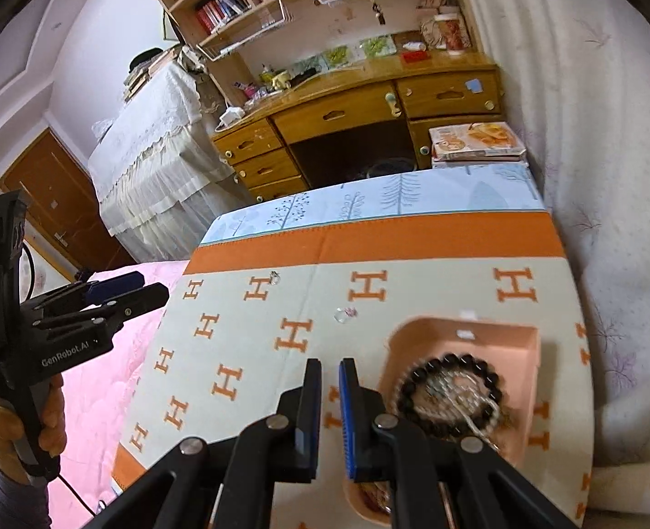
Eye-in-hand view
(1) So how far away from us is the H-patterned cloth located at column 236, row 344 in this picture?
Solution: 36.4 centimeters
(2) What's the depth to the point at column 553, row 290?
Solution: 22.6 centimeters
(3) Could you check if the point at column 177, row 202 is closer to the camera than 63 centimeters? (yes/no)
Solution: no
